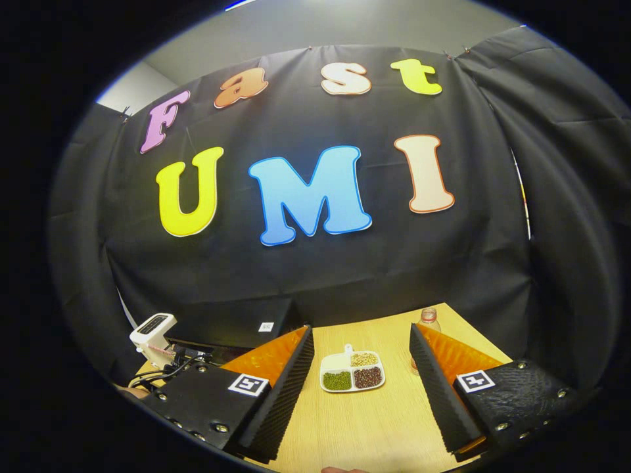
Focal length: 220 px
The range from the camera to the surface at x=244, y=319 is 481 mm.
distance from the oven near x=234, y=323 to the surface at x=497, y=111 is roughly 1245 mm
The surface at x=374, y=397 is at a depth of 322 mm.
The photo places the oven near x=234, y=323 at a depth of 464 mm.
